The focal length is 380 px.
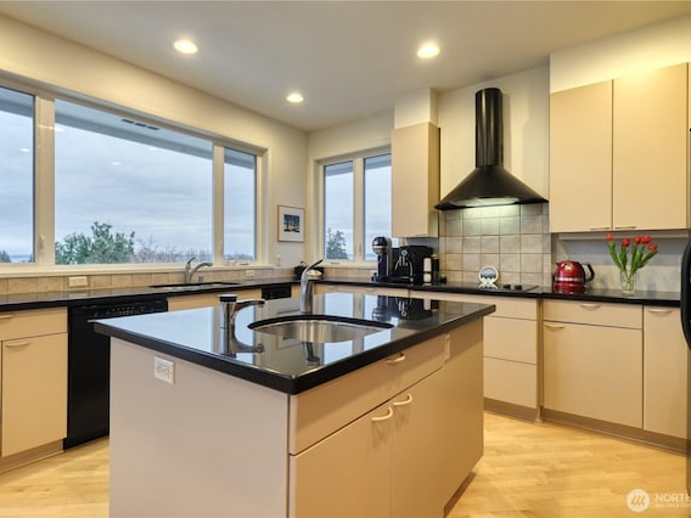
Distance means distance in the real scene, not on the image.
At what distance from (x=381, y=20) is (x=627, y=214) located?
2.09 m

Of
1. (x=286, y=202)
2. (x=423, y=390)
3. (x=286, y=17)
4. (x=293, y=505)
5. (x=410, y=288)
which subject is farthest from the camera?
(x=286, y=202)

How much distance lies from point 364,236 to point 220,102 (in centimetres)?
201

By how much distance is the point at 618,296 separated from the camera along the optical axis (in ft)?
7.75

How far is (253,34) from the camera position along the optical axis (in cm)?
264

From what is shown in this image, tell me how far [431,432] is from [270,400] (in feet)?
2.66

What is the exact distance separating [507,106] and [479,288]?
5.39 feet

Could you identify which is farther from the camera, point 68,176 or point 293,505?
point 68,176

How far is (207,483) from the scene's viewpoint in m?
1.04

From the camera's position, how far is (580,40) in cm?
268

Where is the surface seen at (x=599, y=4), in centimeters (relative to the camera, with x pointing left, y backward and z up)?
(-154, -228, 154)

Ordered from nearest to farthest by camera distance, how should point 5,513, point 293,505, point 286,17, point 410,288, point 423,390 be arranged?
point 293,505 → point 423,390 → point 5,513 → point 286,17 → point 410,288

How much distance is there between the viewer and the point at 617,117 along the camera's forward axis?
2.56 metres

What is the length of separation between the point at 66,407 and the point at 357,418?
204cm

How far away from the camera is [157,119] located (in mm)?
3255

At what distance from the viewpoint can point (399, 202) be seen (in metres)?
3.62

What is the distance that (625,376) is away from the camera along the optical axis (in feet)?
7.66

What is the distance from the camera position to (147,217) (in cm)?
329

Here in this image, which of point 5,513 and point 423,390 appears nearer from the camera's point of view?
point 423,390

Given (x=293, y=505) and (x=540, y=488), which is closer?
(x=293, y=505)

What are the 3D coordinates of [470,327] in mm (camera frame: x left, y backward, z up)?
(-587, -1776, -323)

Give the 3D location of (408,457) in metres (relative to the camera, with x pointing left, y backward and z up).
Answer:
(-0.21, -1.28, -0.67)

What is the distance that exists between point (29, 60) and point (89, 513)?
2711 millimetres
